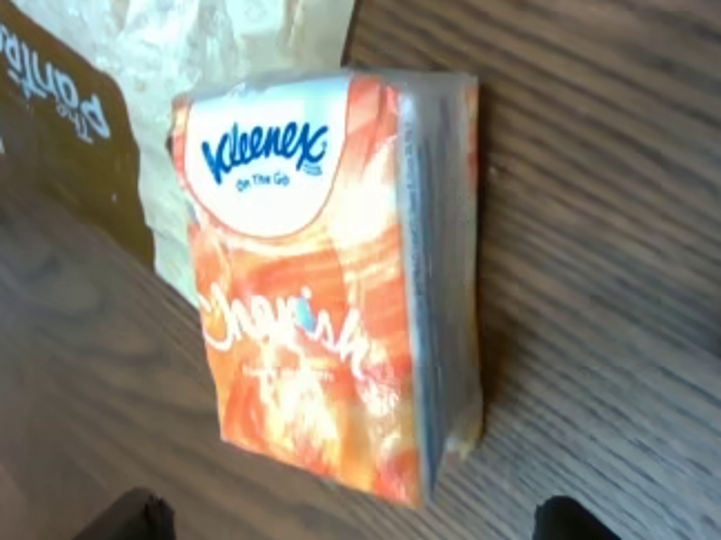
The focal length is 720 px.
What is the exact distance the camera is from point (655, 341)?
0.120 m

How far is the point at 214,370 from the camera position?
0.145 metres

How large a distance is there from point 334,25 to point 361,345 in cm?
6.6

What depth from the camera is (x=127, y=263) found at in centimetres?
21.7

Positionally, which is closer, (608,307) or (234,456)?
(608,307)

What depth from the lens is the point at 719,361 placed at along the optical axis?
114mm

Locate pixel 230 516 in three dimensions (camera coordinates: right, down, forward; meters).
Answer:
(-0.037, 0.071, 0.207)

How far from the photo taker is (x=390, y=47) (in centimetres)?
14.4

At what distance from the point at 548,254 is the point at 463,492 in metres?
0.056

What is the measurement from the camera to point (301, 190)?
0.389ft

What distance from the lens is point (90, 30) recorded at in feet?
0.506

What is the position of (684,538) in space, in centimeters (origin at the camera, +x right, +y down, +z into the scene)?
(5.6, 4.6, 12.3)

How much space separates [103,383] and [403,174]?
0.167 meters

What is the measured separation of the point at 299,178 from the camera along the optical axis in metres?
0.118

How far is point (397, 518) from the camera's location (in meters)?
0.166

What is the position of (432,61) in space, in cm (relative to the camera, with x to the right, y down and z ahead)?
(1.4, -4.0, 13.8)

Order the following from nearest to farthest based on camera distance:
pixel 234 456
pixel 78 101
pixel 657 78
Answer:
1. pixel 657 78
2. pixel 78 101
3. pixel 234 456

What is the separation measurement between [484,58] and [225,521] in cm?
14.9

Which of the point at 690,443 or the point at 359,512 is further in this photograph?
the point at 359,512

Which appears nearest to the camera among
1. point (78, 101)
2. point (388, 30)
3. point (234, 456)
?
point (388, 30)

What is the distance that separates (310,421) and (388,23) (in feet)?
0.259

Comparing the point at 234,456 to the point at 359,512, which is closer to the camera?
the point at 359,512
